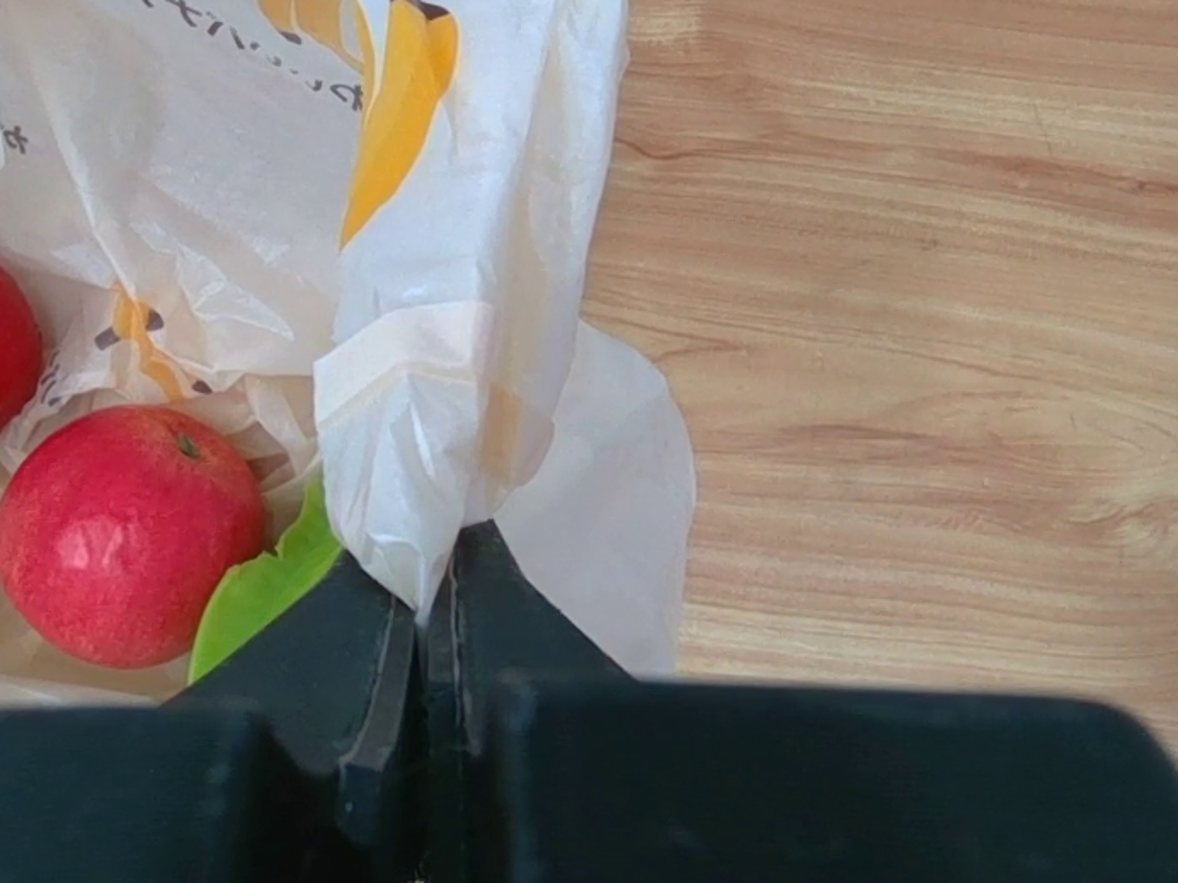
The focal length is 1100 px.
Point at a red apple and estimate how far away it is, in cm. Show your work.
Pixel: (133, 509)
Edge pixels: (45, 636), (202, 424)
Size in pixels = √((202 - 45)² + (636 - 424)²) = 264 px
Real size ≈ 7.5 cm
Depth = focal length · real size / size in pixels = 1100 · 7.5 / 264 = 31.2 cm
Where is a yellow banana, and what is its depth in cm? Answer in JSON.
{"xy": [419, 24], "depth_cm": 13.4}
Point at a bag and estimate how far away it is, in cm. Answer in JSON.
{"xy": [79, 72], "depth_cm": 27.9}
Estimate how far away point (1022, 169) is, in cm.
34.7
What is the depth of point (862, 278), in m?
0.351
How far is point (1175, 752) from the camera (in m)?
0.317
